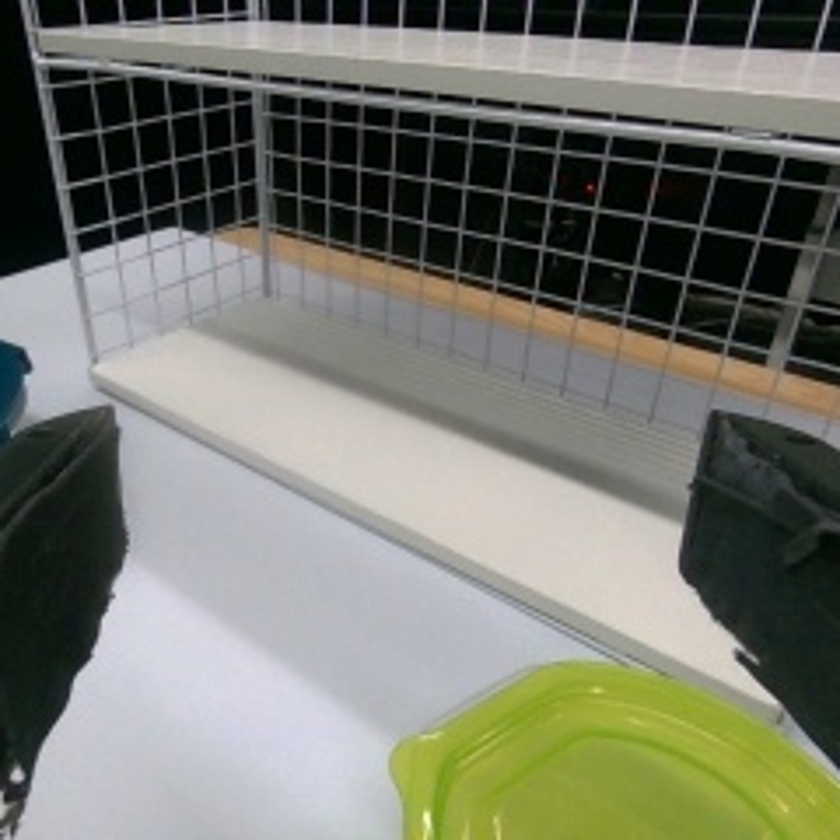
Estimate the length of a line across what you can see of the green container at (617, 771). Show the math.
True size: about 9.8 cm
Edge pixels: (393, 750), (803, 750)
Size in pixels = 803 - 393 = 410 px
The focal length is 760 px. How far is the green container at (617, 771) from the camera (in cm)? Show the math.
Distance = focal length * true size / size in pixels = 760 * 9.8 / 410 = 18.2 cm
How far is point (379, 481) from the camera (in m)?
0.362
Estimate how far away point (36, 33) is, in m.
0.376
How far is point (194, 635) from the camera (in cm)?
29.9
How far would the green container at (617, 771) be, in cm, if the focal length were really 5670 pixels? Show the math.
Distance = focal length * true size / size in pixels = 5670 * 9.8 / 410 = 135.5 cm
